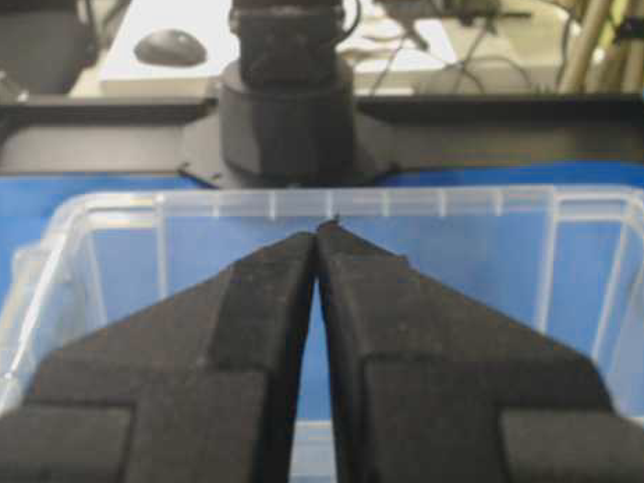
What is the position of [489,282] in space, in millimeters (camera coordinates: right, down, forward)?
(86, 21, 470)

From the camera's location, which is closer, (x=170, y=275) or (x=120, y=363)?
(x=120, y=363)

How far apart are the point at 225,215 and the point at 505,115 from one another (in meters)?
0.42

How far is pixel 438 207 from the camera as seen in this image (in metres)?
0.45

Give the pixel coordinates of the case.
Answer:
(621, 247)

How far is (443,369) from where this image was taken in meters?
0.09

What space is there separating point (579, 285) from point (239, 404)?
1.339ft

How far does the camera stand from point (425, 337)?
0.326 ft

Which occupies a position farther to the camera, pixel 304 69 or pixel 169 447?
pixel 304 69

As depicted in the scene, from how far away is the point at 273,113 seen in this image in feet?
2.15

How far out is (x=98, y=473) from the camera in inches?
3.08

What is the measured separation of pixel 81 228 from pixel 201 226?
5.9 centimetres

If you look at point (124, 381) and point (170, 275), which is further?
point (170, 275)

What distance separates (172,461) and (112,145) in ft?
2.38

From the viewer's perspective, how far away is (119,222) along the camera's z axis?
447 millimetres

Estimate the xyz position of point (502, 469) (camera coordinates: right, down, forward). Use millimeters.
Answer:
(15, 20, 79)

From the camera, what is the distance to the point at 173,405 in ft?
0.27

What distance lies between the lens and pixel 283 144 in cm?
66.6
